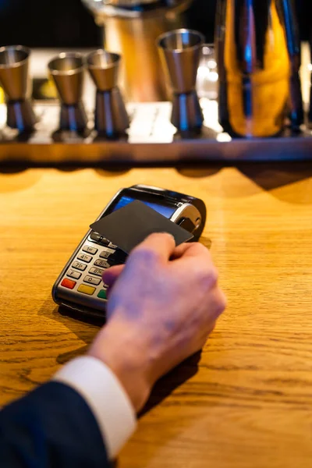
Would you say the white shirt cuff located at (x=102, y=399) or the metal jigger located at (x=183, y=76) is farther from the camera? The metal jigger.
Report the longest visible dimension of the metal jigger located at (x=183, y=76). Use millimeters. 119 millimeters.
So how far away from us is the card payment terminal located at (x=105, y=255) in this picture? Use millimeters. 776 millimeters.
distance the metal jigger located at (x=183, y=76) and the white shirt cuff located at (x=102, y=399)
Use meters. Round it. 0.45 meters.
